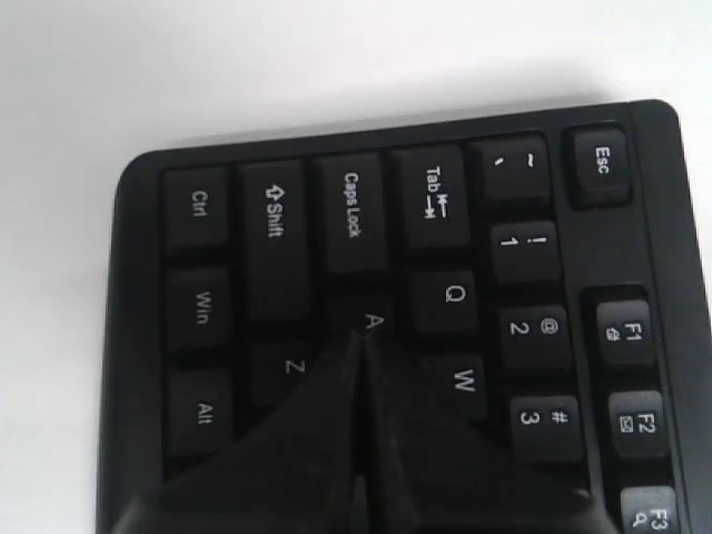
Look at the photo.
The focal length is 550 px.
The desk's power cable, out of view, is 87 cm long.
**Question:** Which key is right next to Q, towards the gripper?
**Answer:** The W key

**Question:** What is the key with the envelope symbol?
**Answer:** The F2 key

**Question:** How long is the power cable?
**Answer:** The power cable is 87 cm long.

**Question:** Report the point-to-point distance between the key located at (374, 320) and the spot at pixel (165, 241). Round it.
**Answer:** ~6 centimeters.

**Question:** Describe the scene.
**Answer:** A black computer keyboard lies on a plain white surface, turned sideways so its lettering is rotated. Its keys have white markings. A dark gripper reaches in from the bottom and covers part of the keyboard.

